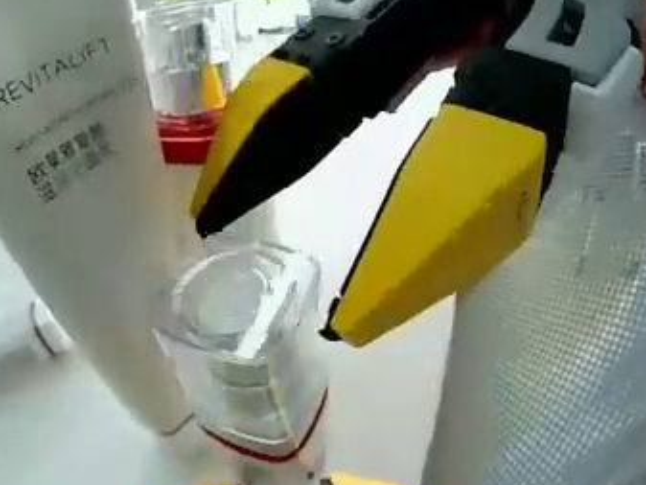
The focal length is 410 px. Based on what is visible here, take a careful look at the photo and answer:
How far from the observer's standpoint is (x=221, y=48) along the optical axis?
10.5 centimetres

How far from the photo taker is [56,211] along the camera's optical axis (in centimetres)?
7.0

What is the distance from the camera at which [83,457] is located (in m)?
0.147

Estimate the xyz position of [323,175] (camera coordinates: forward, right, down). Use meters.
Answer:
(0.338, 0.001, -0.056)

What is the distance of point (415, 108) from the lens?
0.476 metres

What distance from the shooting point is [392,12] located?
0.315 feet

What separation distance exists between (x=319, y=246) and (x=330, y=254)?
11 millimetres

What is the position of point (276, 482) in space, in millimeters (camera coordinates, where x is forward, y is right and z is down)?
(149, -18, 100)

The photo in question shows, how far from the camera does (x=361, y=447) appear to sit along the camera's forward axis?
16.4 centimetres

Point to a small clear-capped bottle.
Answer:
[238, 338]

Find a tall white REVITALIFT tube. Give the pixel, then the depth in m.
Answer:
(68, 163), 0.071 m

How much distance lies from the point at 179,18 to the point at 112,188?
5.1 centimetres

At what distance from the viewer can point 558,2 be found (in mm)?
75

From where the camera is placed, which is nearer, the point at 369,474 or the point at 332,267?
the point at 369,474

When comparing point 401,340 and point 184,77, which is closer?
point 184,77

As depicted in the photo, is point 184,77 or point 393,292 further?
point 184,77

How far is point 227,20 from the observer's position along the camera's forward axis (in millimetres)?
103

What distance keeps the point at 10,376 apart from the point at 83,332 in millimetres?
153

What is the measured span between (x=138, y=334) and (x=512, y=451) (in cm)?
16.8
